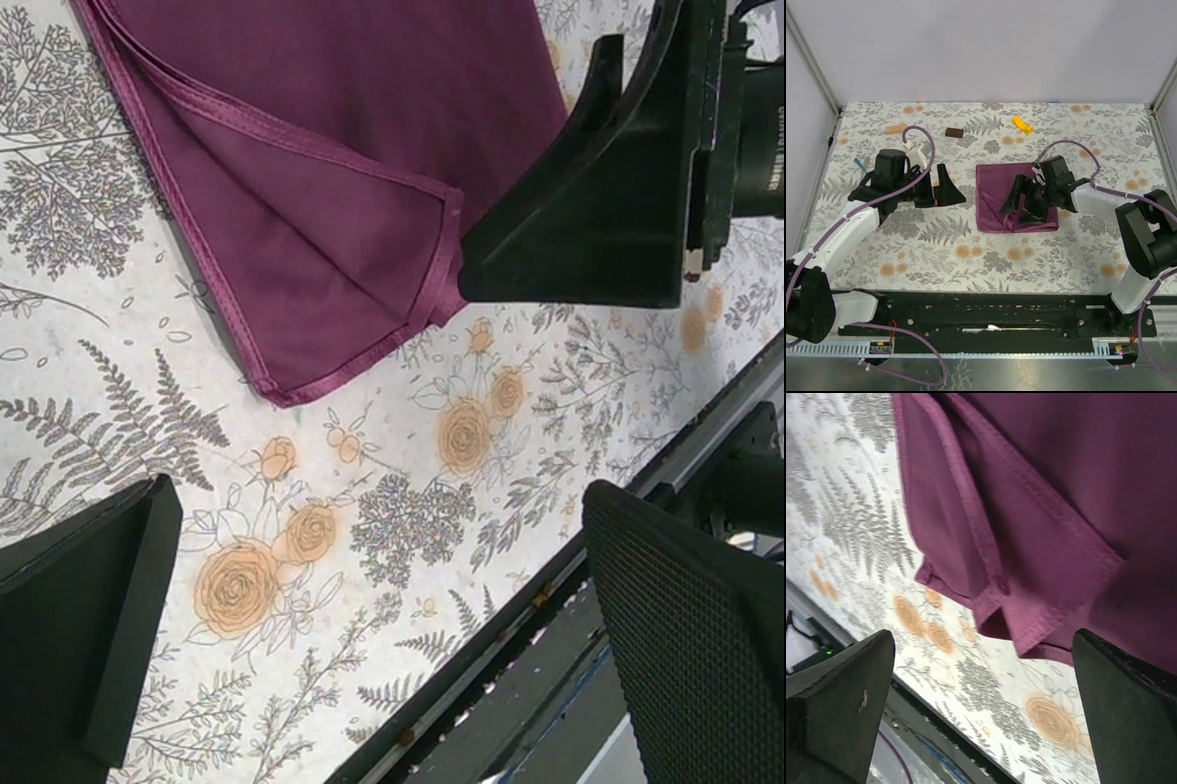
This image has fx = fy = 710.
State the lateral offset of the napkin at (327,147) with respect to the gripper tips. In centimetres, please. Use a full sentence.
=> Taken left-right from the claw, the napkin at (327,147) is located 2.4 cm left.
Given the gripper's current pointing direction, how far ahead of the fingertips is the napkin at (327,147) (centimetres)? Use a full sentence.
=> To be level with the napkin at (327,147), the gripper must still advance 20.4 cm.
